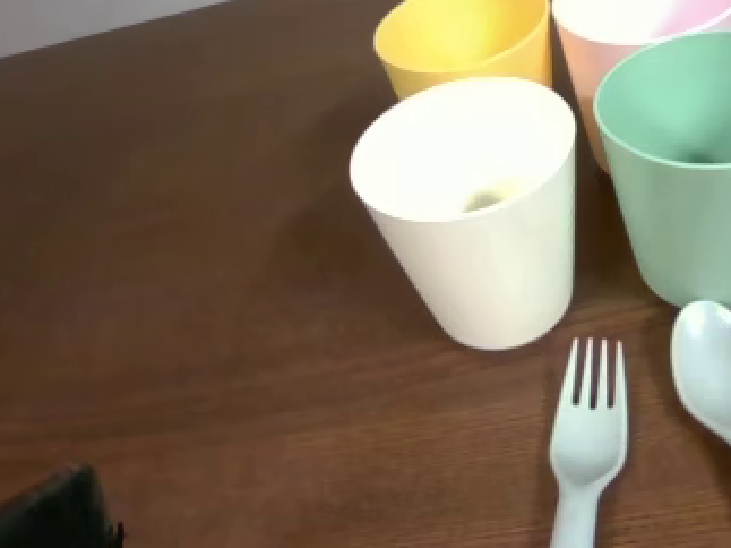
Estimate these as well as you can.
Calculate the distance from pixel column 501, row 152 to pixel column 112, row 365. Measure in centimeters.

20.2cm.

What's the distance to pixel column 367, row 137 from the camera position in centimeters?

26.1cm.

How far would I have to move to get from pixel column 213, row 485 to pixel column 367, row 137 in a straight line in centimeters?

14.3cm.

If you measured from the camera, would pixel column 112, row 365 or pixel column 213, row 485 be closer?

Pixel column 213, row 485.

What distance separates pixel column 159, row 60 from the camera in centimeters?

57.4cm.

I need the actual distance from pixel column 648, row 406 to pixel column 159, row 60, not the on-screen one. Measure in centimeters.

46.2cm.

